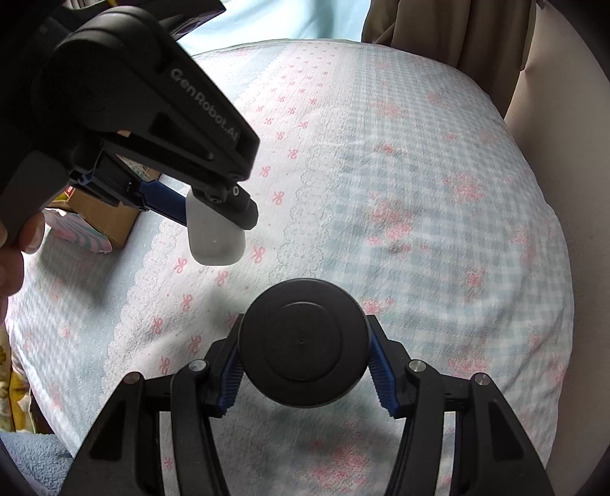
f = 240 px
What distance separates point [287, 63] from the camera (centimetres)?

35.1 centimetres

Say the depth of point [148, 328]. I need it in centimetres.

17.0 centimetres

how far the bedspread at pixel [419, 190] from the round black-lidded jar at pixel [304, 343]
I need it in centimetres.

19.6 centimetres

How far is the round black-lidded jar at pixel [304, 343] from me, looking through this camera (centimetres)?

7.8 centimetres

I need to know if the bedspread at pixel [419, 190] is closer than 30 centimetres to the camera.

yes

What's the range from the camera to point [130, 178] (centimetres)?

9.5 centimetres

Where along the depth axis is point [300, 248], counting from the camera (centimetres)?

19.2 centimetres

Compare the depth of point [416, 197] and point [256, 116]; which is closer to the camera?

point [416, 197]

